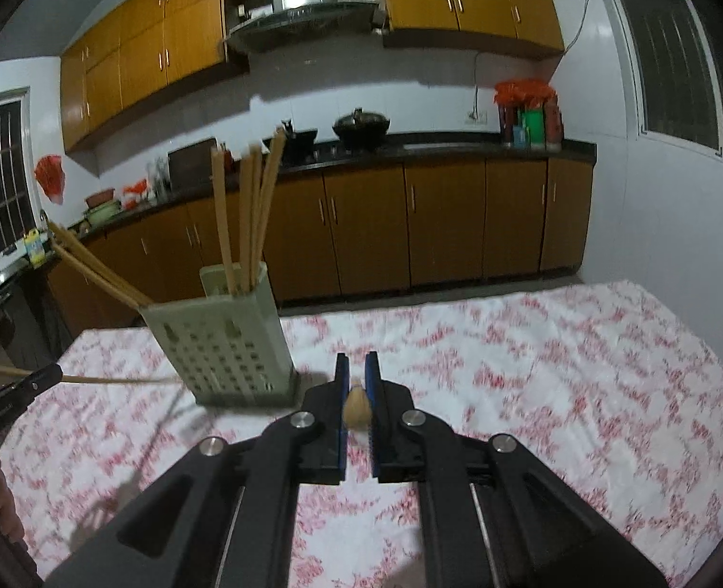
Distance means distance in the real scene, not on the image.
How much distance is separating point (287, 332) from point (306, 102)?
5.629ft

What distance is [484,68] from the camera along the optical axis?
1.399m

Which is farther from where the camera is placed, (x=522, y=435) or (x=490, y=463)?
(x=522, y=435)

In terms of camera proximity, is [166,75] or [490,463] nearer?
[490,463]

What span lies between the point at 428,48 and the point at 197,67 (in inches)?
55.57

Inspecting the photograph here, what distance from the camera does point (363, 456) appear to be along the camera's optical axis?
233mm

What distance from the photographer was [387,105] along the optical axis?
5.136 feet

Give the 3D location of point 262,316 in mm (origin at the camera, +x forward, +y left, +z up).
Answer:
(236, 83, -19)

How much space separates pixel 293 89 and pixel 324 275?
3.988 feet

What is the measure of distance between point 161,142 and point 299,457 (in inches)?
94.65

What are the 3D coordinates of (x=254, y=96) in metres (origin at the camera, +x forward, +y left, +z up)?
(1.503, 0.690, 1.283)

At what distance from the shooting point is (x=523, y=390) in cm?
27.0

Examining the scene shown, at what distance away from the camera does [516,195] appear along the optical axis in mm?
1311

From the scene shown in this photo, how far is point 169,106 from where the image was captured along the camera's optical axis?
1461mm

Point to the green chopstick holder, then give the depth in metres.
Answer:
(224,347), 0.247 metres

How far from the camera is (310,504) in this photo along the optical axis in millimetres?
194

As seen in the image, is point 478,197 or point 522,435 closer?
point 522,435

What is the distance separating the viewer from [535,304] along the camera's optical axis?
1.300ft
